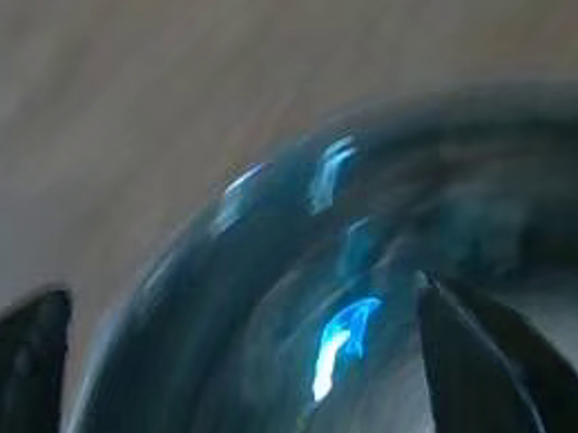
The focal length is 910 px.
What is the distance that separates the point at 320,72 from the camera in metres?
0.296

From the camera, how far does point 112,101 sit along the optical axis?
31.2cm

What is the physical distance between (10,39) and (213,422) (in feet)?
0.679

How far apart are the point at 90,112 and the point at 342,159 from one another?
120 millimetres

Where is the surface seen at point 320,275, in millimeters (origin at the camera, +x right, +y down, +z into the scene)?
(7, 14, 222)

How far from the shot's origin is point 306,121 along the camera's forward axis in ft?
0.919

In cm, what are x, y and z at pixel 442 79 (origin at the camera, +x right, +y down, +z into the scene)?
(4.4, -4.0, 27.7)

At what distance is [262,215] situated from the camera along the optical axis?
0.222m

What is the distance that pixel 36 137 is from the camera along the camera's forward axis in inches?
12.21

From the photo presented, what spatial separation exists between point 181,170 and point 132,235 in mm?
28

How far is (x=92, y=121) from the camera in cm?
30.8

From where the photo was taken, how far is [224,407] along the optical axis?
20.4 centimetres

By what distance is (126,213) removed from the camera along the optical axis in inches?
10.87

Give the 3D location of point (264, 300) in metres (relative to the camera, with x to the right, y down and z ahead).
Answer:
(-0.006, 0.020, 0.217)

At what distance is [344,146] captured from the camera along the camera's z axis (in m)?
0.227

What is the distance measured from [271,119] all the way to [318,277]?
0.263ft
